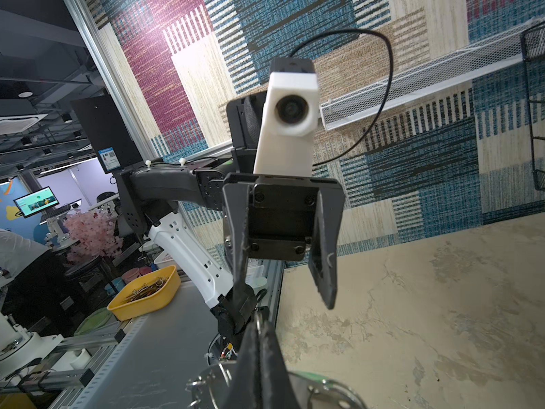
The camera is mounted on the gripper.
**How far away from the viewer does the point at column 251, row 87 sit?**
622 millimeters

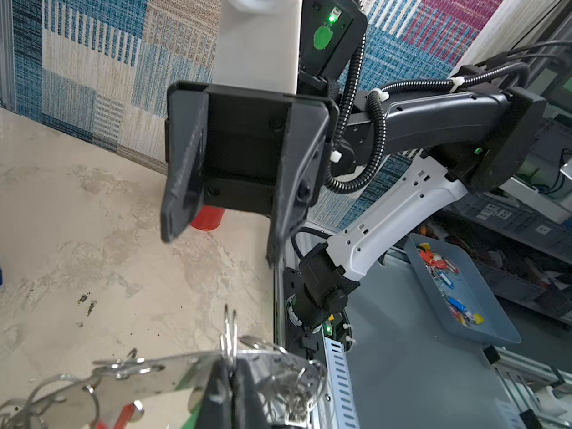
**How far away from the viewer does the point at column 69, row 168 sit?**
565 millimeters

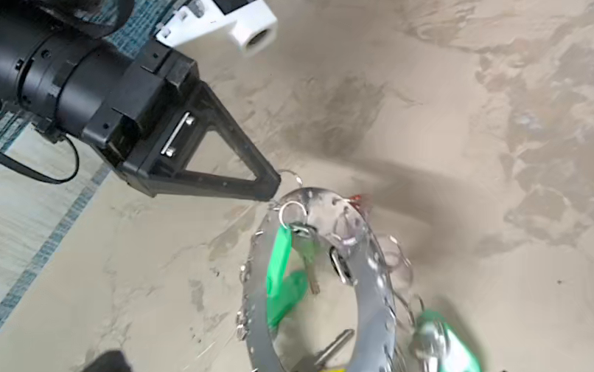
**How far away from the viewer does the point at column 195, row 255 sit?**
513 millimeters

